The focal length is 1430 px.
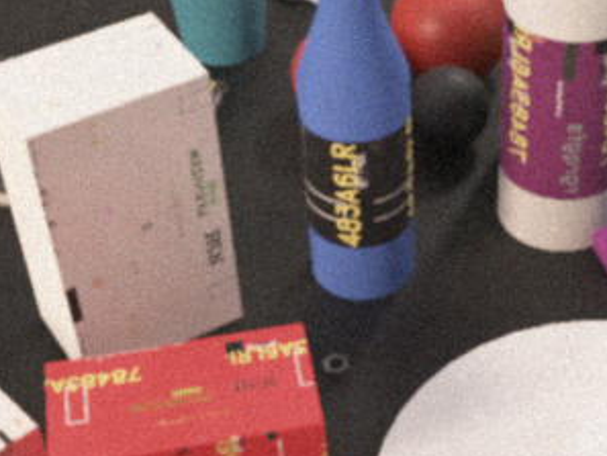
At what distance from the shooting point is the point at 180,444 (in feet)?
2.188

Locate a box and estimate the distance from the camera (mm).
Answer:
[115,187], 728 mm

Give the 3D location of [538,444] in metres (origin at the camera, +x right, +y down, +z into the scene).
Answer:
(0.122, 0.113, 0.736)

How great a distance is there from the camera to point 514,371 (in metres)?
0.759

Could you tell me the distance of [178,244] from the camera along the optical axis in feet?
2.530

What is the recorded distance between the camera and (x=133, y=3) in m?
1.081

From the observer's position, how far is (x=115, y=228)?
743mm

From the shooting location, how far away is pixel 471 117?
897 millimetres

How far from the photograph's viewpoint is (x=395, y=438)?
2.370ft

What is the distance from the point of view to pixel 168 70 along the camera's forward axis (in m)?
0.719

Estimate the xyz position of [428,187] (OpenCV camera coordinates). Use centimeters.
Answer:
(7.8, -2.6, 90.4)
